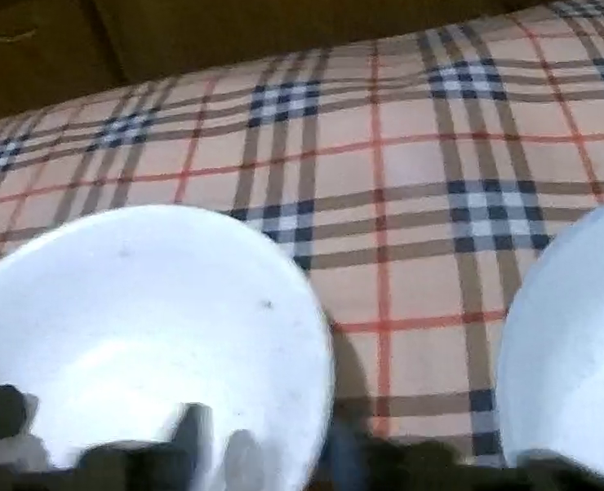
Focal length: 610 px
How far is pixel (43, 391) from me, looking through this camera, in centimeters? Maybe 20.2 centimeters.
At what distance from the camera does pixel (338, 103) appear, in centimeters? About 31.0 centimeters.
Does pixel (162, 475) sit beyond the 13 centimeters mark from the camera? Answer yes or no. No.
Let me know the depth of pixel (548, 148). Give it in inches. It's roughly 10.5 inches from the lens.
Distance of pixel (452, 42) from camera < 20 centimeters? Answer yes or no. No.
